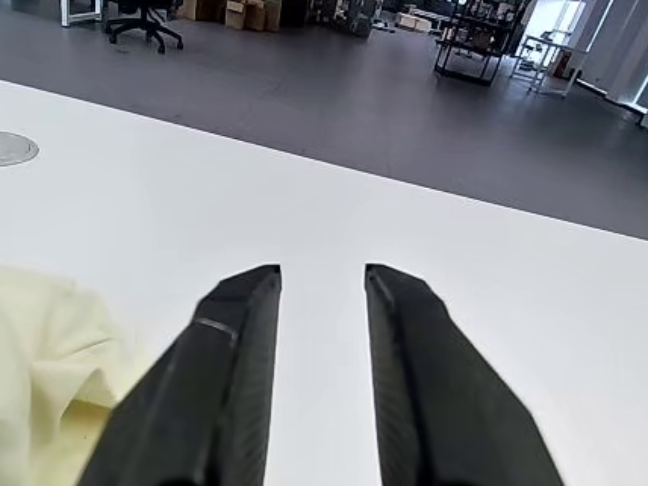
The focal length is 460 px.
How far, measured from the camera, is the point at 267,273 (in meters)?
0.088

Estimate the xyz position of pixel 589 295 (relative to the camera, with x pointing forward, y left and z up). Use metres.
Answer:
(0.344, -0.199, -0.040)

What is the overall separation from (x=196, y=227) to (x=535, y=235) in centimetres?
29.1

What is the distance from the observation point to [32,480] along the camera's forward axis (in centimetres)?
13.6

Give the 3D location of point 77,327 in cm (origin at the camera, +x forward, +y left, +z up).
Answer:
(18.5, 9.8, -3.4)

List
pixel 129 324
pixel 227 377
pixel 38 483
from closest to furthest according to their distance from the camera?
pixel 227 377
pixel 38 483
pixel 129 324

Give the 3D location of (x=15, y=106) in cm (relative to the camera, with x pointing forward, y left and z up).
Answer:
(39.3, 26.1, 11.5)

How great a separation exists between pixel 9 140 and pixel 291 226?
0.223 m

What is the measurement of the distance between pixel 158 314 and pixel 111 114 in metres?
0.266

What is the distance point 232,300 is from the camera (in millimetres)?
76

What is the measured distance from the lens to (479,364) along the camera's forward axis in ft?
0.214

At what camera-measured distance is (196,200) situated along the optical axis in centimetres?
33.5

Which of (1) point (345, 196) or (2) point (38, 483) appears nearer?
(2) point (38, 483)

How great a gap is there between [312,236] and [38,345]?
0.194 meters

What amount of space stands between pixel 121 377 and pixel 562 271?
0.328m

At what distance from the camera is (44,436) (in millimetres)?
143

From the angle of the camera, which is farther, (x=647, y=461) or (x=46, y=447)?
(x=647, y=461)

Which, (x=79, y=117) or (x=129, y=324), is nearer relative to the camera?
(x=129, y=324)

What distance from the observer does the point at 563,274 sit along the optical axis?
1.187 feet

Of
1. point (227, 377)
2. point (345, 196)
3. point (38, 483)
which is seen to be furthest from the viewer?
point (345, 196)

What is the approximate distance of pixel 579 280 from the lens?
360mm

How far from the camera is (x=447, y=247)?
0.361 meters

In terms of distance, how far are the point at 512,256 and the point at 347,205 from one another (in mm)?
140
